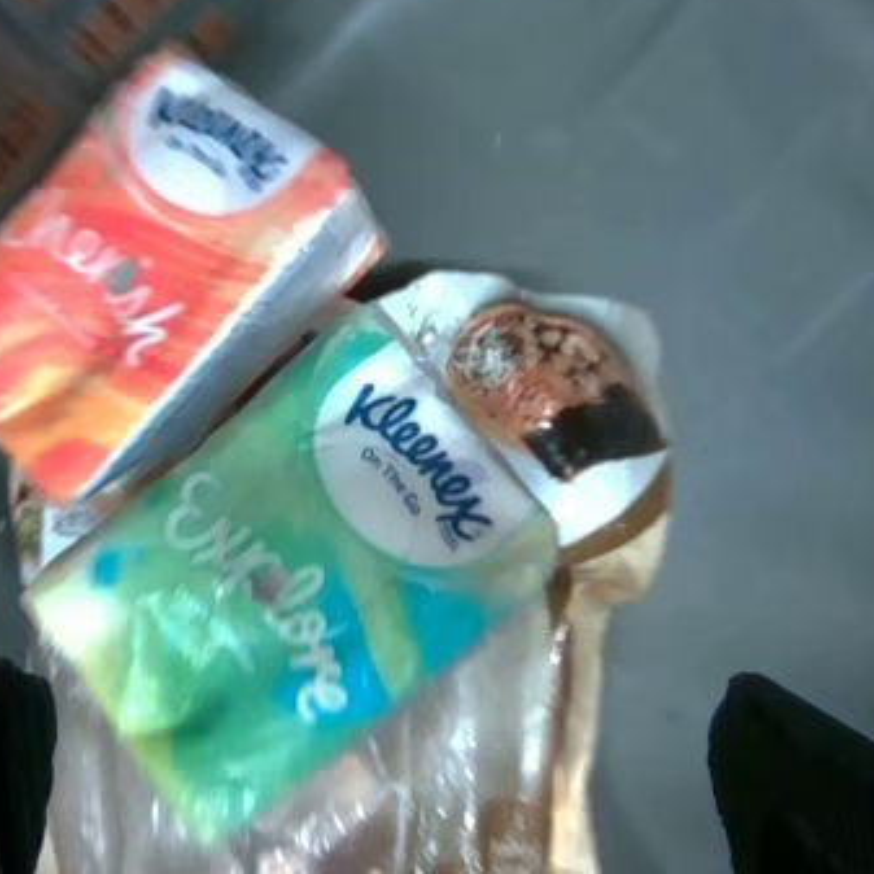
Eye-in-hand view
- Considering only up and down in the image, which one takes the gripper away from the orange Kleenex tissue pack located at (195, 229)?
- Down
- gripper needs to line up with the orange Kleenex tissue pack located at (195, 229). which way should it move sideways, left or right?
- Left
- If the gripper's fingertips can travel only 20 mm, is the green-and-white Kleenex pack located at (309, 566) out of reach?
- Yes
